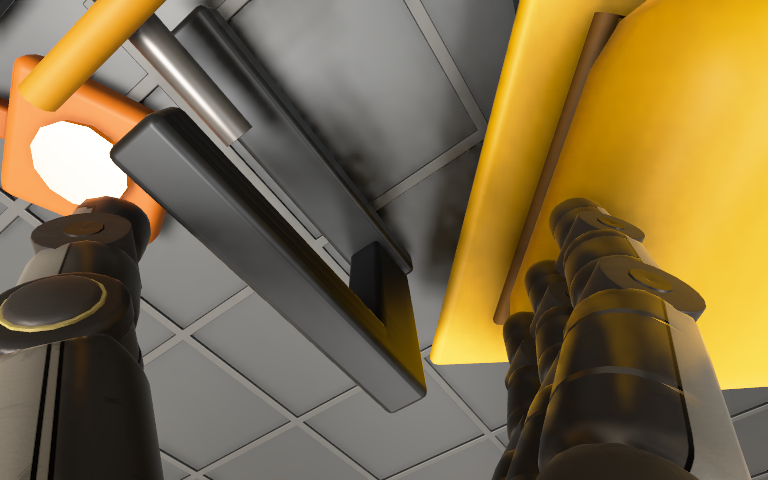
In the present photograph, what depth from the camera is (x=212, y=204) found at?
0.123 metres

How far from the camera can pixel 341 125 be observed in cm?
23.5

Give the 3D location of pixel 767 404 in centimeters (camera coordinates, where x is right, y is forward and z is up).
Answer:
(40.0, 38.3, -17.1)

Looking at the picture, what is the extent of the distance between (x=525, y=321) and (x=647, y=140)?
0.296ft

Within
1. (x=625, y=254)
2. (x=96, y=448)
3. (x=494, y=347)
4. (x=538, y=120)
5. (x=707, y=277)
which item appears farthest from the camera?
(x=494, y=347)

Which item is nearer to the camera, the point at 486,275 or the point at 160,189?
the point at 160,189

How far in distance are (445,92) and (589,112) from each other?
0.088m

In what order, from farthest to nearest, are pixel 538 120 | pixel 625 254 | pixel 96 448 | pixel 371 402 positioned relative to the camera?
pixel 371 402
pixel 538 120
pixel 625 254
pixel 96 448

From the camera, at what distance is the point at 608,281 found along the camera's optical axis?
86mm

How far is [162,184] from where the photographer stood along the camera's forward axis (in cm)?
11.9

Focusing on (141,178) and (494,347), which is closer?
(141,178)

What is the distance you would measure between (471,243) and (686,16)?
13.5cm

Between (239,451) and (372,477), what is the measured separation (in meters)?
0.149

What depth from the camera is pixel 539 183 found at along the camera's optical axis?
20.8 centimetres

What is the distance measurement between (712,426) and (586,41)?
0.180 m

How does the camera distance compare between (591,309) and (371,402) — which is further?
(371,402)

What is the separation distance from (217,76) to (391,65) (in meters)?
0.098

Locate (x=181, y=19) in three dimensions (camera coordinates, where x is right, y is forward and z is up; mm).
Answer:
(-113, 205, 123)

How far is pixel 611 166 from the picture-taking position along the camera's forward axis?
158mm

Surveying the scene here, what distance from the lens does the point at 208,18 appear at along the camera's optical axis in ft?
0.612

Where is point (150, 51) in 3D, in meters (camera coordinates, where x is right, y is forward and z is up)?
(-0.099, 0.155, 0.080)

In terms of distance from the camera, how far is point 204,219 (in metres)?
0.126

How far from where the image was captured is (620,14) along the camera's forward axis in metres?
0.175
